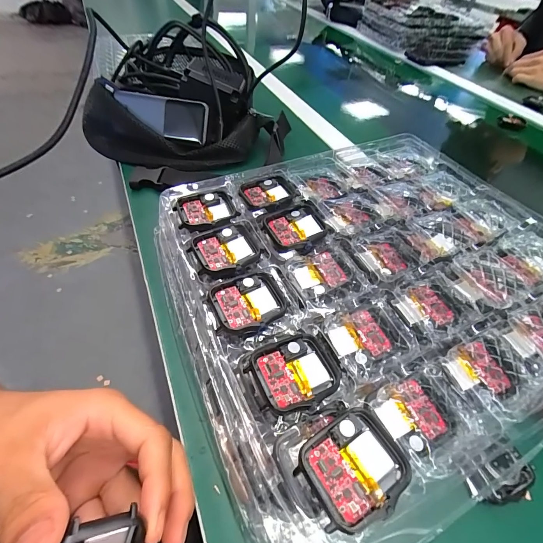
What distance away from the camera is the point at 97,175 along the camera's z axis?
1.514 metres

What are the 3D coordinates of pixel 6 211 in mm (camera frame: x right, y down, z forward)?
(-1131, -257, 1291)

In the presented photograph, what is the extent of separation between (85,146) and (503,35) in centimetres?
166.9

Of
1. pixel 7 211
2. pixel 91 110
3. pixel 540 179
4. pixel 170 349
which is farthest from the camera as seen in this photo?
pixel 7 211

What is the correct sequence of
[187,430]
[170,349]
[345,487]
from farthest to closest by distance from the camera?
[170,349] → [187,430] → [345,487]

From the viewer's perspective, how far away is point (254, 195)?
26.2cm

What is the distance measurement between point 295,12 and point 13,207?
1.413 m

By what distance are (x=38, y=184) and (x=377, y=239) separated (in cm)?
168.2

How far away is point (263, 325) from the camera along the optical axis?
17.8cm

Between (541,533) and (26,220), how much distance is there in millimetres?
1728

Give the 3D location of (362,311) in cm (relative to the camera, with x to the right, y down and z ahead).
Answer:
(6.0, 2.7, 20.1)

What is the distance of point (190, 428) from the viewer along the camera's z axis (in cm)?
20.9

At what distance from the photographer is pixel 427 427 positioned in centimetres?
16.7

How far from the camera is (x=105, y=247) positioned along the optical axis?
49.09 inches

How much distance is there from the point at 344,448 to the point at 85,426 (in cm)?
13.9

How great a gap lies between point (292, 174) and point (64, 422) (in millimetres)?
248

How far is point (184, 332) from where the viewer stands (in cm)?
22.9

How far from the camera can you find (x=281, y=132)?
1.411 ft

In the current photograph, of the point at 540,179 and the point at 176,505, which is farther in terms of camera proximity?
the point at 540,179

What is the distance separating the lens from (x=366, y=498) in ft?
0.423

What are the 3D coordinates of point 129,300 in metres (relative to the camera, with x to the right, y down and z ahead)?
(-0.526, 0.106, 1.116)

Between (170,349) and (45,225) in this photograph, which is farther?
(45,225)

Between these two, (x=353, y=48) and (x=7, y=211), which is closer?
(x=353, y=48)
